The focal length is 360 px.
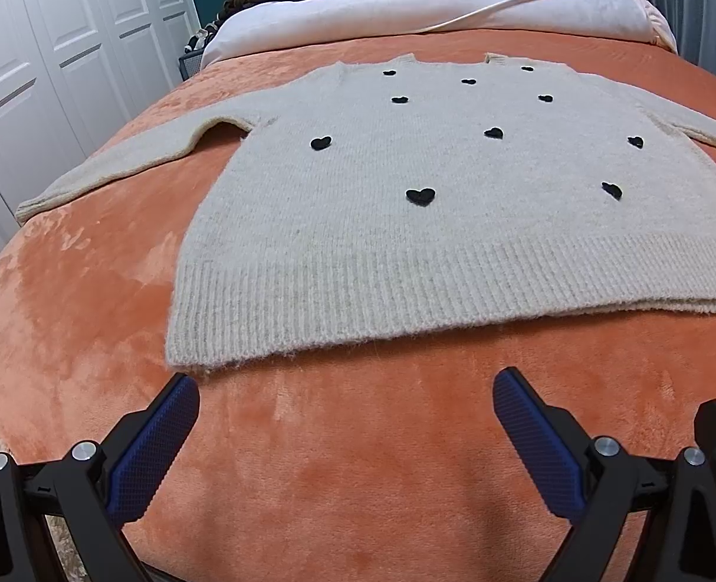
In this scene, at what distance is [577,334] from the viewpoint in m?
0.163

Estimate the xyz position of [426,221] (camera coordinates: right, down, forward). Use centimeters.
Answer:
(4.4, -4.4, 22.7)

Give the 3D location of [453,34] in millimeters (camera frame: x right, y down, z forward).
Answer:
(263, -669, 758)

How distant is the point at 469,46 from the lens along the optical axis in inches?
24.91

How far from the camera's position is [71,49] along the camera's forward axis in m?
0.803

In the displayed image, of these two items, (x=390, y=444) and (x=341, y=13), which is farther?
(x=341, y=13)

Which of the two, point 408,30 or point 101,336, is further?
point 408,30

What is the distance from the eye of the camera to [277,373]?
0.561 feet

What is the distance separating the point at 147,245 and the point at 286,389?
18.9 cm

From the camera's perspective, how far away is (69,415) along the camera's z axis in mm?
156

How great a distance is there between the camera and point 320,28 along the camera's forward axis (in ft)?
2.612

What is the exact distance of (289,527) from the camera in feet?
0.396

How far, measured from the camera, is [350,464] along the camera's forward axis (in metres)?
0.137

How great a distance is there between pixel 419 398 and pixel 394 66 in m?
0.521

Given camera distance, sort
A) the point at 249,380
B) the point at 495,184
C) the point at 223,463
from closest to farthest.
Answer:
the point at 223,463, the point at 249,380, the point at 495,184

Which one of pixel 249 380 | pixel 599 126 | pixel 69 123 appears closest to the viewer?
pixel 249 380

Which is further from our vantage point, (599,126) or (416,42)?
(416,42)

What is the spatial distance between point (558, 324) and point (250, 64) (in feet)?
2.961

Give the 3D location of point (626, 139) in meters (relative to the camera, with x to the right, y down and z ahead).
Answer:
(0.283, -0.150, 0.276)

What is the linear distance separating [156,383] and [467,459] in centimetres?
15.9

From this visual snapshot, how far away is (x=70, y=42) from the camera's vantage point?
0.787 meters

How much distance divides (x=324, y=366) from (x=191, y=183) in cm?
25.8

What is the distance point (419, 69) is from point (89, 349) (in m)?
0.548
